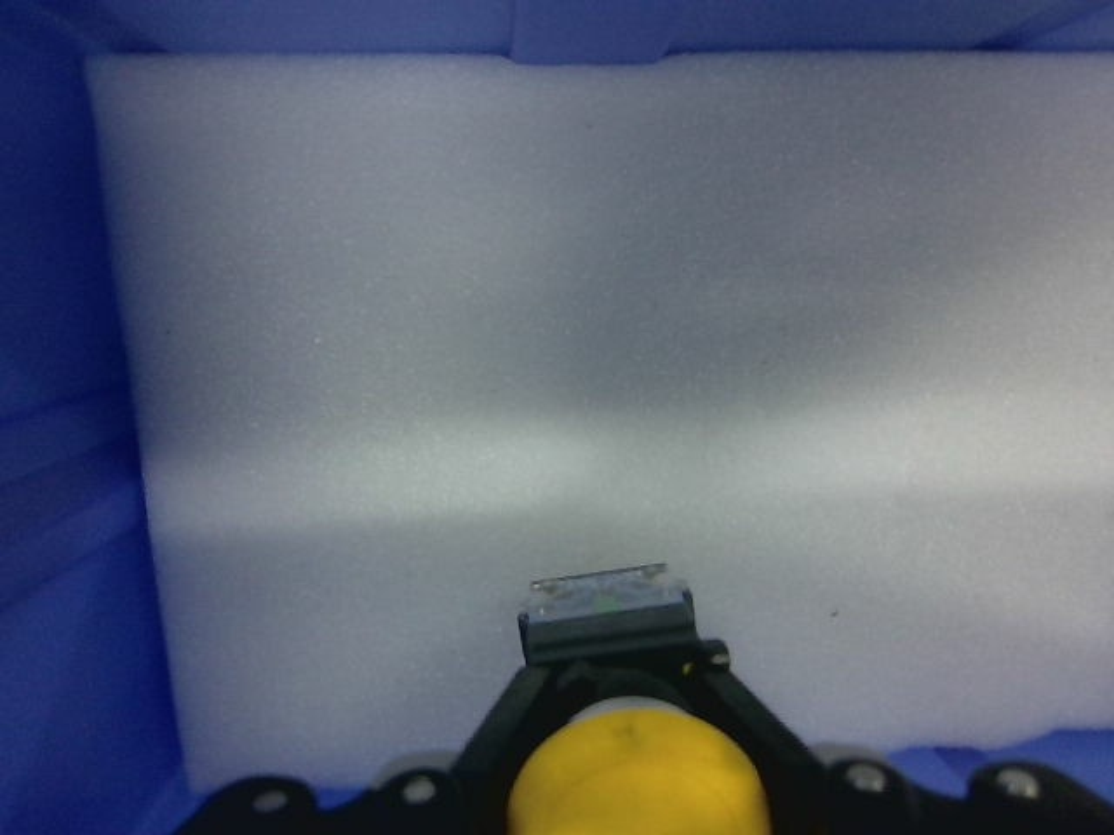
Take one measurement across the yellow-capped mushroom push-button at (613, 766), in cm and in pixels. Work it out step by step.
Physical size ≈ 3.4 cm
Opposite edges: (523, 766), (754, 766)
Size in pixels = 754 − 523 = 231 px
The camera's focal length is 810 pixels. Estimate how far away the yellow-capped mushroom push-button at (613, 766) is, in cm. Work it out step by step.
Distance = focal length × physical size ÷ size in pixels = 810 × 3.4 ÷ 231 = 11.9 cm
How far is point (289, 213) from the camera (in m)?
0.180
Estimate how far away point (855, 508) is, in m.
0.201
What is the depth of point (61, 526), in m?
0.158
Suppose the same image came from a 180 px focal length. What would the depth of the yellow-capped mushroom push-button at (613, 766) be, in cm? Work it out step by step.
Distance = focal length × physical size ÷ size in pixels = 180 × 3.4 ÷ 231 = 2.6 cm
